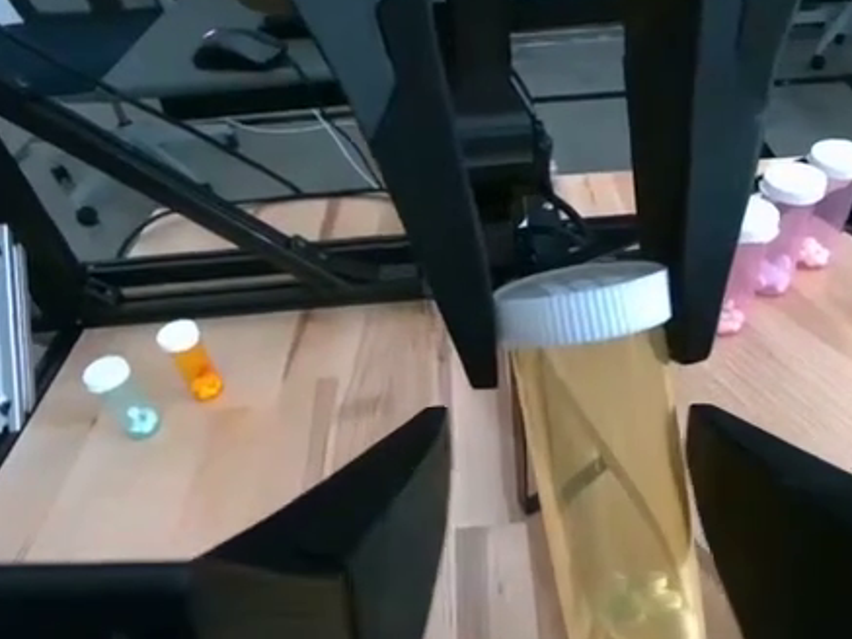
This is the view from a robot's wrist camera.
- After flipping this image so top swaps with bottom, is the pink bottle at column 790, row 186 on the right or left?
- Right.
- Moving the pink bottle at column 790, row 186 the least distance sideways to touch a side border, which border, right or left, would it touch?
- Right.
